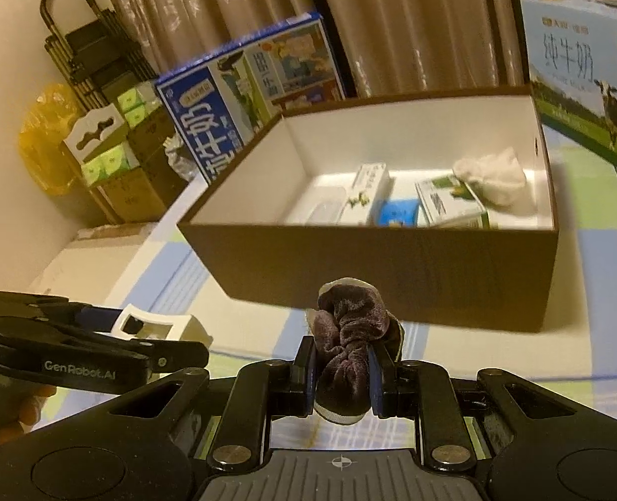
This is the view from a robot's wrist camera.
farther from camera (the brown box located at (392, 272) vs the surface at (500, 413)) = the brown box located at (392, 272)
the surface at (505, 125) depth (from camera) = 37.9 cm
range to the surface at (110, 284) = 112.8 cm
the surface at (339, 234) z-depth = 27.3 cm
depth to the surface at (566, 153) = 40.8 cm
